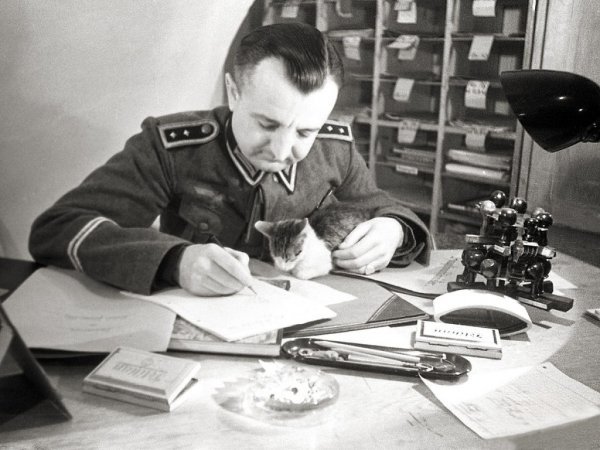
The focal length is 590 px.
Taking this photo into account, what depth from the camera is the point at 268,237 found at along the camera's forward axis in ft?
3.68

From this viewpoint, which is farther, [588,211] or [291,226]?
[588,211]

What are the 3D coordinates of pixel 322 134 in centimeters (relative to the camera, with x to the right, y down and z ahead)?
(5, -19, 126)

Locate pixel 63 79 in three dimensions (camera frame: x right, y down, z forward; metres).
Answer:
(-0.42, -0.26, 1.06)

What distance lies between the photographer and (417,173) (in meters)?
2.66

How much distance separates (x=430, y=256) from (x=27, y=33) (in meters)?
0.79

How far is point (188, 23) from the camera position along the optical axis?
1.43 m

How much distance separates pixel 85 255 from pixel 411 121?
186cm

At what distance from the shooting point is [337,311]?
0.78 metres

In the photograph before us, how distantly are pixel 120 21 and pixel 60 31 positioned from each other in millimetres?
171

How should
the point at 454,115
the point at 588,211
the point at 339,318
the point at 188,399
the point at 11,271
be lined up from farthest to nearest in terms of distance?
the point at 454,115, the point at 588,211, the point at 11,271, the point at 339,318, the point at 188,399

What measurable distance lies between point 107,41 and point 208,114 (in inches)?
9.4

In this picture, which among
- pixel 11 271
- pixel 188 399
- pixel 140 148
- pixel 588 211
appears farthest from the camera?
pixel 588 211

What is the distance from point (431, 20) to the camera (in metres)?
2.54

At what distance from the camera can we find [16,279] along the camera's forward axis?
842mm

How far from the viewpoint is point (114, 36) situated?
1.16 m

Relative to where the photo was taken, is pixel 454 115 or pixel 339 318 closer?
pixel 339 318

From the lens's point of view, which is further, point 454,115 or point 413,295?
point 454,115

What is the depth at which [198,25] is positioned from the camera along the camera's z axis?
151 centimetres

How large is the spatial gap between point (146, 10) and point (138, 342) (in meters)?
0.87

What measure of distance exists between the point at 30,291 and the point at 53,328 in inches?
5.4

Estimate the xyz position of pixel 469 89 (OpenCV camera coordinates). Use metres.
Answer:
(0.65, -0.52, 2.27)

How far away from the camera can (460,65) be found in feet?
8.02
